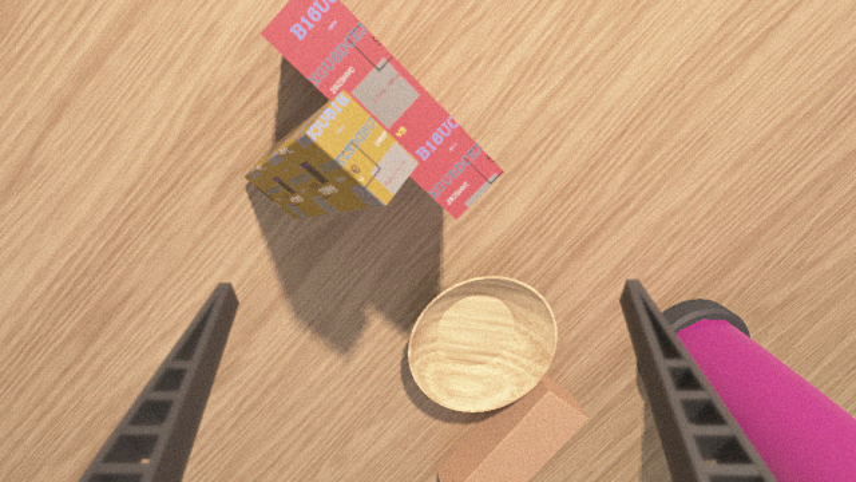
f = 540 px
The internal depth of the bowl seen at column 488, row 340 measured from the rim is 23 millimetres.
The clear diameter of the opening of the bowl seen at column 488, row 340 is 105 millimetres.
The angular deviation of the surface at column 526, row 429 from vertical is 89°.
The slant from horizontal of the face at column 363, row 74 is 0°.
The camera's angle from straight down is 22°.
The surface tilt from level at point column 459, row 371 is 40°.
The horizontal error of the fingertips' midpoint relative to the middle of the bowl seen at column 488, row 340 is 164 millimetres.
